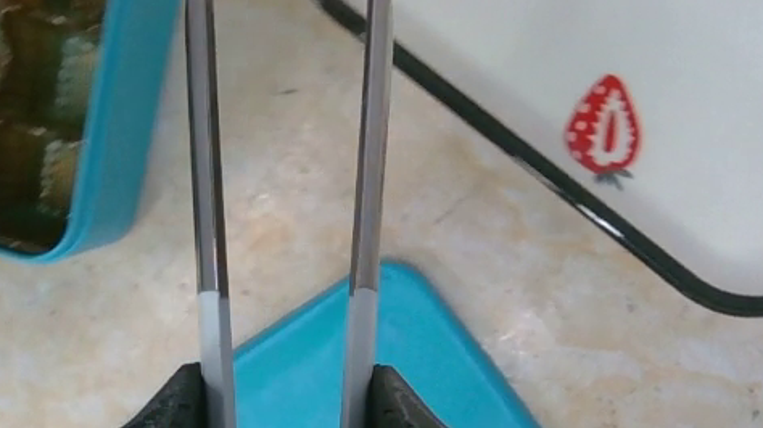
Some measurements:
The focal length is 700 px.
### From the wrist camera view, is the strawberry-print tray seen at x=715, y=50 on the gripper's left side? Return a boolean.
False

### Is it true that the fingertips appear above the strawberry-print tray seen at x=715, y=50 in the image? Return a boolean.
False

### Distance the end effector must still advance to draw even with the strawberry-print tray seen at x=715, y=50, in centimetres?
~16.6 cm

